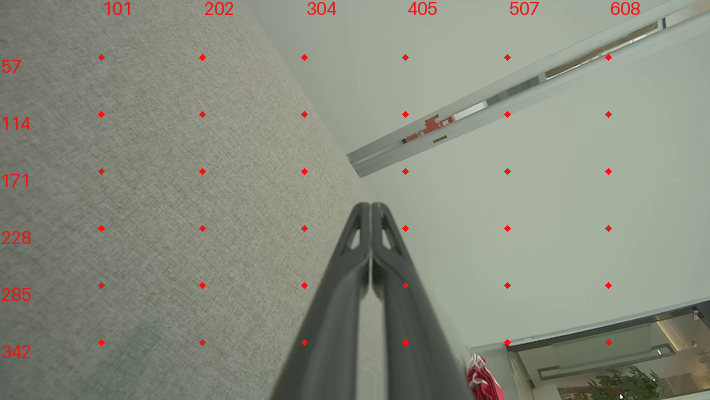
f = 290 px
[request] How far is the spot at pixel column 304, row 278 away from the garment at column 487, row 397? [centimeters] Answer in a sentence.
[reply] The spot at pixel column 304, row 278 and the garment at column 487, row 397 are 45.5 centimetres apart.
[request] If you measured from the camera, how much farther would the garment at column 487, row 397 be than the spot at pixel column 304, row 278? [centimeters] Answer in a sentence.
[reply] Depth-wise, the garment at column 487, row 397 exceeds the spot at pixel column 304, row 278 by 23.8 centimetres.
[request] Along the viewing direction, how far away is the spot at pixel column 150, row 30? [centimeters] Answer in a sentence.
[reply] The spot at pixel column 150, row 30 is at a depth of 20.9 centimetres.
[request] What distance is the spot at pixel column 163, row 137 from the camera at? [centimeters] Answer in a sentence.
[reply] From the viewpoint of this photo, the spot at pixel column 163, row 137 is 18.8 centimetres away.
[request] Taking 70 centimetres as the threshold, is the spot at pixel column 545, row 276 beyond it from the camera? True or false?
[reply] true
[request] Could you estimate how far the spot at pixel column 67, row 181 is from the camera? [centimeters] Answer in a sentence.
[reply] The spot at pixel column 67, row 181 lies at roughly 13.7 centimetres from the camera.
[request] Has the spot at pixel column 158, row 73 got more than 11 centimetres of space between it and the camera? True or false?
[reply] true
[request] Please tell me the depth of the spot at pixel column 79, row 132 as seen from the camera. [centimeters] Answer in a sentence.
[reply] Relative to the camera, the spot at pixel column 79, row 132 sits at a depth of 14.8 centimetres.
